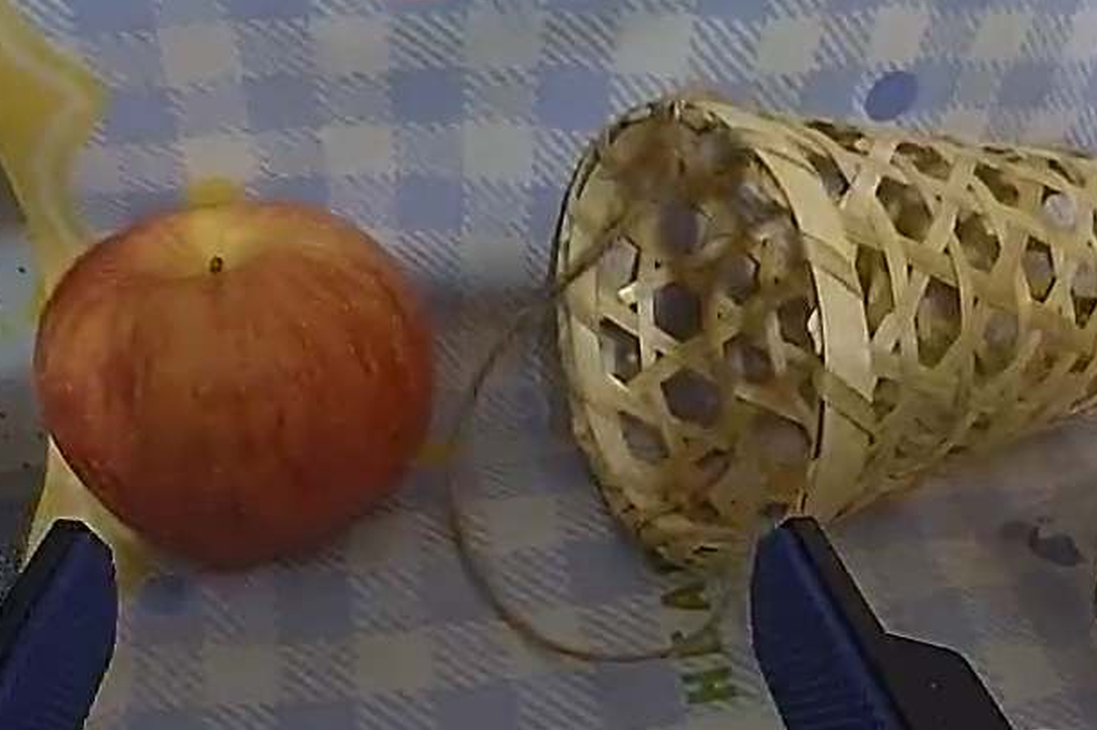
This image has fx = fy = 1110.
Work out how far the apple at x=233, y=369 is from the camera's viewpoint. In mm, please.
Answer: 197
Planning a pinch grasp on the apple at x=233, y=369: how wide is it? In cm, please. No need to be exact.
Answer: 8
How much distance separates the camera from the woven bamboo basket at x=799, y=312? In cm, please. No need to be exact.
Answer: 18
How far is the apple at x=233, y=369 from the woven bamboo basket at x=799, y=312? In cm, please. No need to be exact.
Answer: 10
